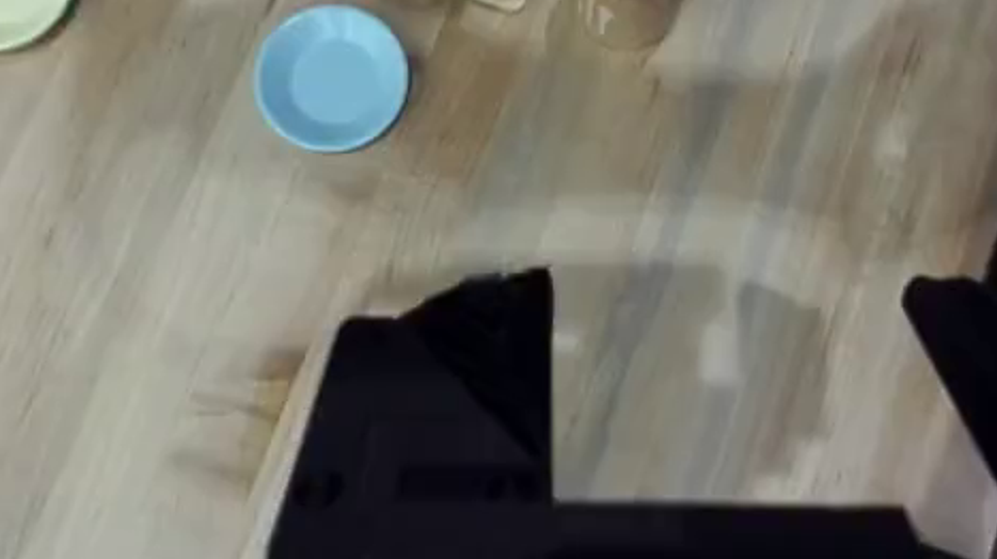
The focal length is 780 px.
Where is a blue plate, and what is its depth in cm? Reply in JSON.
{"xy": [331, 77], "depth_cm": 40.9}
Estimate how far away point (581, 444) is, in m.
0.391
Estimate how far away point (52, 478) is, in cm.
38.2
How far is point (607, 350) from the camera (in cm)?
39.9
